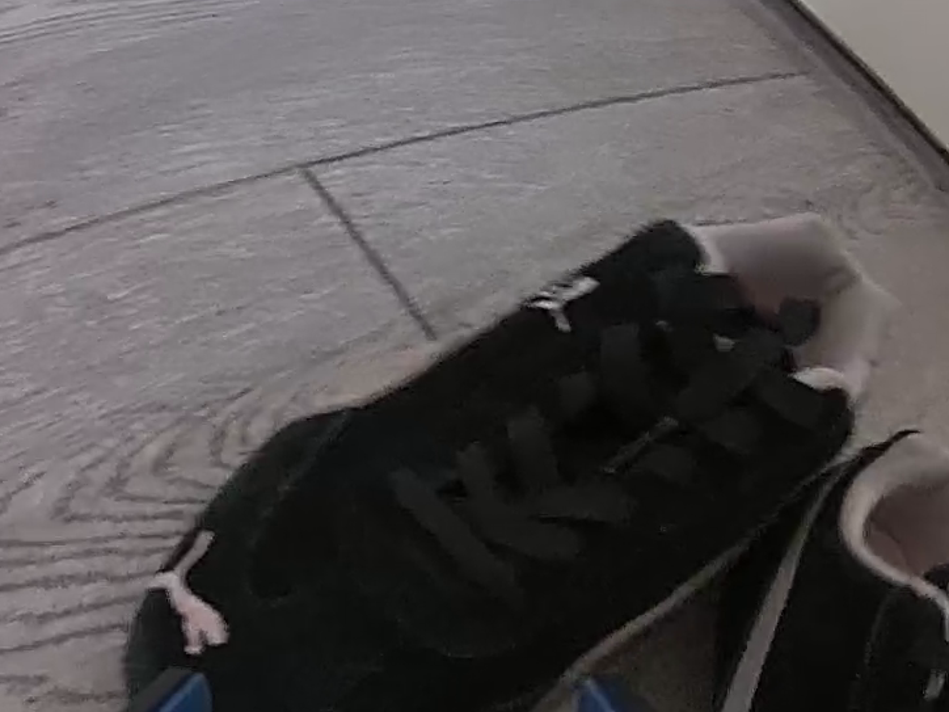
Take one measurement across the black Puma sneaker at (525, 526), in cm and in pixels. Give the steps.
Physical span: about 7.7 cm
Edges: (421, 372), (606, 646)
Span in pixels = sqrt((606 - 421)^2 + (646 - 372)^2) = 331 px
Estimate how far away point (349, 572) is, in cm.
20.8
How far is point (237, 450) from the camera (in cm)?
26.3
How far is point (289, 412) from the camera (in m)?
0.275
